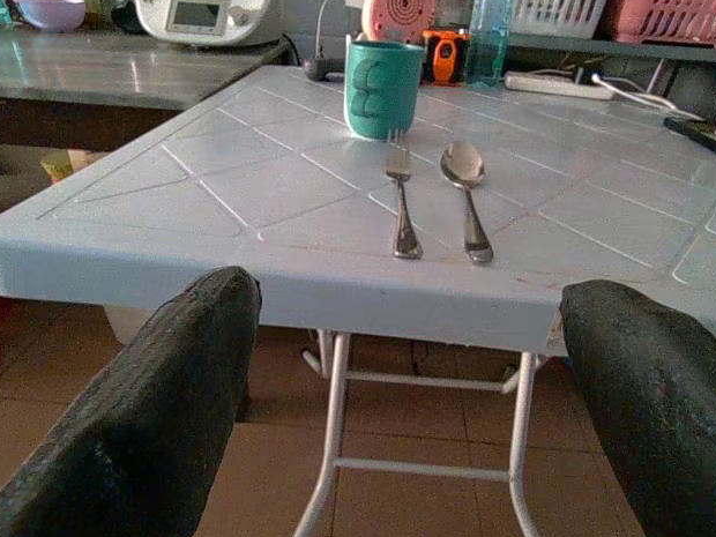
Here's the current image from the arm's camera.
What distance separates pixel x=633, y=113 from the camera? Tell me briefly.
The camera is separated from pixel x=633, y=113 by 73.6 cm.

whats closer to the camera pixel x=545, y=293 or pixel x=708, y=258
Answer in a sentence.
Between pixel x=545, y=293 and pixel x=708, y=258, the lens is nearest to pixel x=545, y=293.

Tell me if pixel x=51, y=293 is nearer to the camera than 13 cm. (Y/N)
N

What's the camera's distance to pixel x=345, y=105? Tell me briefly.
The image puts pixel x=345, y=105 at a depth of 49.1 cm.

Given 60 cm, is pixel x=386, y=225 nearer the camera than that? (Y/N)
Y

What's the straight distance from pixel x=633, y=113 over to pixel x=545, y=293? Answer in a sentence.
Measured point to point, pixel x=633, y=113 and pixel x=545, y=293 are 63.2 cm apart.

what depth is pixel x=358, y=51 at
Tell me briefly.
The camera sees pixel x=358, y=51 at a depth of 44.7 cm.

